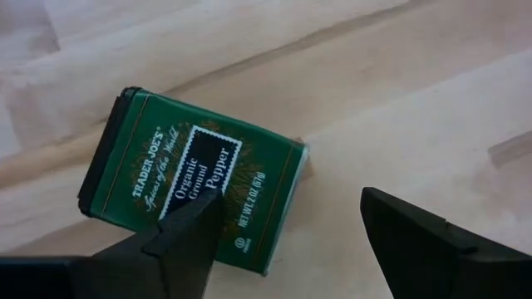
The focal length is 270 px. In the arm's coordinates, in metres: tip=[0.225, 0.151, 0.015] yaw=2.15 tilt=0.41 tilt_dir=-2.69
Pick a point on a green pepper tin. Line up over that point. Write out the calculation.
Green pepper tin: at (191, 179)
Where the gripper would land: (293, 198)
Offset right in the picture ≈ -0.041 m
Offset up in the picture ≈ 0.007 m
Picture right, in the arm's axes = (cos(yaw), sin(yaw)) = (cos(2.15), sin(2.15)) = (-0.547, 0.837)
Picture up, in the arm's axes = (-sin(yaw), cos(yaw)) = (-0.837, -0.547)
Move = offset right × picture right + offset up × picture up = -0.041 × (-0.547, 0.837) + 0.007 × (-0.837, -0.547) = (0.017, -0.038) m
Target = tip + move = (0.225, 0.151) + (0.017, -0.038) = (0.242, 0.113) m
Length of the move = √(0.017² + (-0.038)²) = 0.042 m
Lined up before moving (within 0.02 m)? 0.042 ≥ 0.02, so no
